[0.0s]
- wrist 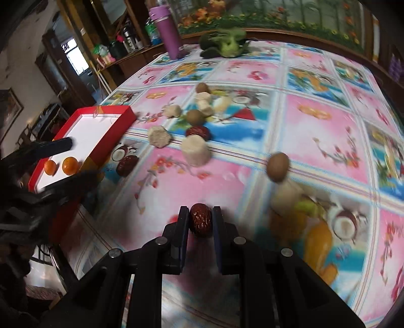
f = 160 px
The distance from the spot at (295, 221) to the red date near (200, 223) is 3.1 inches.
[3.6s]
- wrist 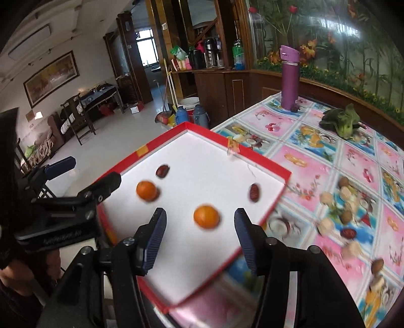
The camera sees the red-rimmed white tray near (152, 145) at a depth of 12.5 inches.
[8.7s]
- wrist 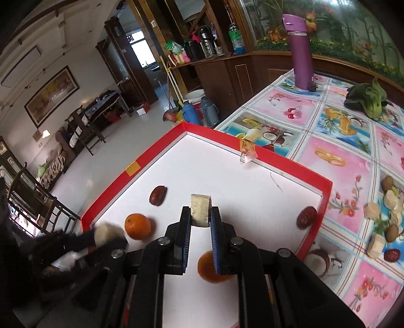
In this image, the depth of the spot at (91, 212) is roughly 8.3 inches.
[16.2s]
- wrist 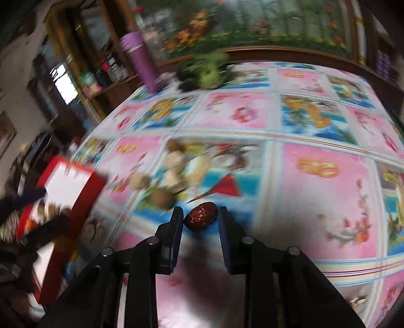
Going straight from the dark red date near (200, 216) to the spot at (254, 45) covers 48.1 inches.
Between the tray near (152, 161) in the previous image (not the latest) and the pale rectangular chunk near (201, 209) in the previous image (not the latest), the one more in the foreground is the pale rectangular chunk.
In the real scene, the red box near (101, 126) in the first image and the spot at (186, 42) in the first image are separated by 49.2 inches, point to point.
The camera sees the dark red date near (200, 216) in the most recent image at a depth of 4.5 inches.
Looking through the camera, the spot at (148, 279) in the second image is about 6.1 inches away.
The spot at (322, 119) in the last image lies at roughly 6.8 inches from the camera.
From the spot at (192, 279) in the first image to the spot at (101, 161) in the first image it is 8.0 inches.
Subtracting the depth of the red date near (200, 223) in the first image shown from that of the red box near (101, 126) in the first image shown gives 6.3 inches.
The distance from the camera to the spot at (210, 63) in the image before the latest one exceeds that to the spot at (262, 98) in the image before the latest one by 34.2 inches.
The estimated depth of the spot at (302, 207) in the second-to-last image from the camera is 5.7 inches.
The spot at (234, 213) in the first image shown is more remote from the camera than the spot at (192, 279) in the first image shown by 0.9 inches.
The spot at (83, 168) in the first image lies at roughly 6.8 inches from the camera.
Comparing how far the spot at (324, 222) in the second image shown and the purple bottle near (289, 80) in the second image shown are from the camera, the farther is the purple bottle near (289, 80) in the second image shown.
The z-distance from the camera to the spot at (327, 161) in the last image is 5.2 inches.
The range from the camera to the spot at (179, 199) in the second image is 9.3 inches.
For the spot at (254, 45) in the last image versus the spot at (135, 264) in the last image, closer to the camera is the spot at (135, 264) in the last image.
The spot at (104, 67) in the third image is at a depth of 124.4 inches.
